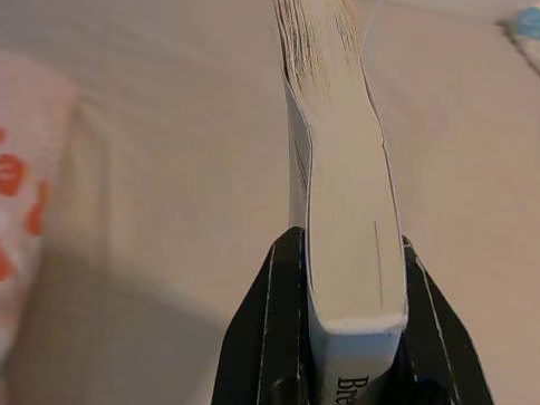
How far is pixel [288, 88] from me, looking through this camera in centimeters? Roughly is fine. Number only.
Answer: 11
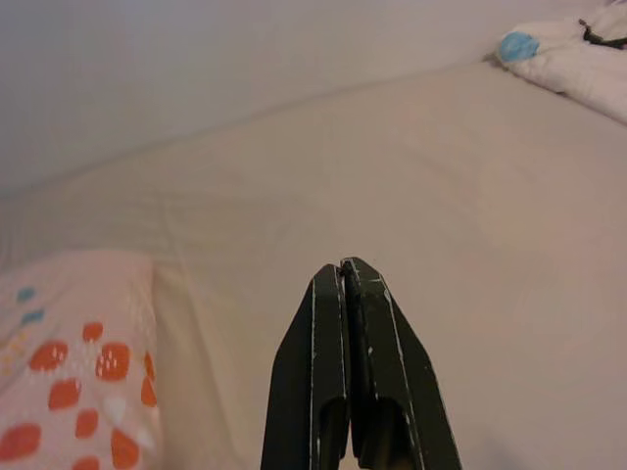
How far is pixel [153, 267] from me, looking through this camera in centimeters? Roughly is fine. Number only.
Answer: 60
